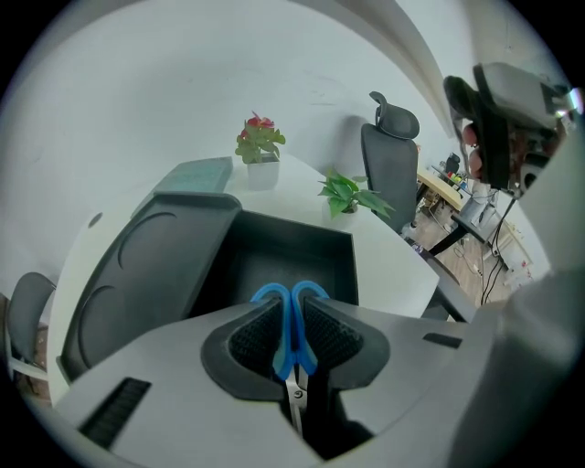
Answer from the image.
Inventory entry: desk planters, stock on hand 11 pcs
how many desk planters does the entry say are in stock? 11 pcs
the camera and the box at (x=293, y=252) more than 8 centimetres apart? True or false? True.
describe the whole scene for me A wide fisheye view looks over a gripper holding blue-handled scissors above a white table. An open black box sits on the table with its lid leaning beside it, and two potted plants stand behind. Office chairs and a cluttered desk with cables are in the background.
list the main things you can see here Scissors in a gripper, a black open box with its lid, two potted plants, a greenish book or box, a white table and office chairs.
